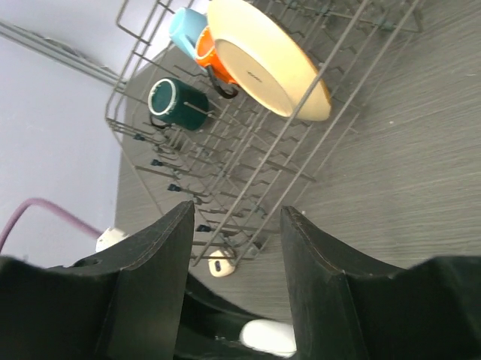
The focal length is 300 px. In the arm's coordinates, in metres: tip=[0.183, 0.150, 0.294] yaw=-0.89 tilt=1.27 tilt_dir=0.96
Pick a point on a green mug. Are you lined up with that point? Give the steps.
Green mug: pixel (176, 103)
Where the gripper would land if lowered vertically: (396, 246)
Error right in the picture ≈ -0.295 m
Error up in the picture ≈ 0.253 m
Picture right, in the arm's axes = (cos(yaw), sin(yaw)) = (cos(-0.89), sin(-0.89)) = (0.629, -0.777)
Picture up, in the arm's axes = (-sin(yaw), cos(yaw)) = (0.777, 0.629)
Move = error right × picture right + error up × picture up = -0.295 × (0.629, -0.777) + 0.253 × (0.777, 0.629) = (0.011, 0.388) m
Goal = tip + move = (0.183, 0.150) + (0.011, 0.388) = (0.194, 0.538) m
Length of the move = √(0.011² + 0.388²) = 0.388 m
Lined up (within 0.02 m)? 0.388 ≥ 0.02, so no
